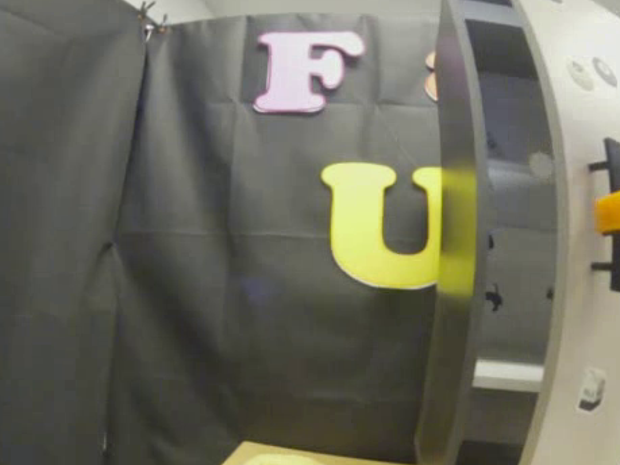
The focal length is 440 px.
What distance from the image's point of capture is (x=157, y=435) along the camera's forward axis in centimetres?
90.8

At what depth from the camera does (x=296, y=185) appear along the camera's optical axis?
1.005 metres

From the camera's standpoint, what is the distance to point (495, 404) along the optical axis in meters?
0.678

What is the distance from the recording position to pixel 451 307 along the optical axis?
0.591 meters

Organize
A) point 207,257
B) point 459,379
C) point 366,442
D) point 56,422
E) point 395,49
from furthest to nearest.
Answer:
1. point 395,49
2. point 207,257
3. point 366,442
4. point 56,422
5. point 459,379

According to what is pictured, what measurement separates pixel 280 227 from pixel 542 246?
0.558 meters

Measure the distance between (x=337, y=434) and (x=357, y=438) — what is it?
0.048 metres

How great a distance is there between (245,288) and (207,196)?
27.2cm

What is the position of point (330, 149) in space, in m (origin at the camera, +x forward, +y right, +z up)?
(1.031, 0.052, 0.230)

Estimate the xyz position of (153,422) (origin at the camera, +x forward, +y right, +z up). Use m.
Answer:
(0.915, -0.385, -0.523)

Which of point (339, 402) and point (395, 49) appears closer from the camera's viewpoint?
point (339, 402)

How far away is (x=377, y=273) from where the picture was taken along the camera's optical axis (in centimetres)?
90.2

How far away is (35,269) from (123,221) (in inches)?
11.54

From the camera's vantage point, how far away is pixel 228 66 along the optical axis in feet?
3.742

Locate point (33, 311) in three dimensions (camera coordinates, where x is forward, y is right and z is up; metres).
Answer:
(0.722, -0.551, -0.154)

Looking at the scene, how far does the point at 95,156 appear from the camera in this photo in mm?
938

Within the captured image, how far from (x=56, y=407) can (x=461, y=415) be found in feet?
2.585

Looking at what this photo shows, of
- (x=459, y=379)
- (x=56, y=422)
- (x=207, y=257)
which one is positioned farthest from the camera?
(x=207, y=257)

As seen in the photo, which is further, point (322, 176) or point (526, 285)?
point (322, 176)

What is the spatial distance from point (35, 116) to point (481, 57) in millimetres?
910

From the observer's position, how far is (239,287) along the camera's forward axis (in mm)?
953

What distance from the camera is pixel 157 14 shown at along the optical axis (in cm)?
127.7

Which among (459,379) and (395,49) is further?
(395,49)
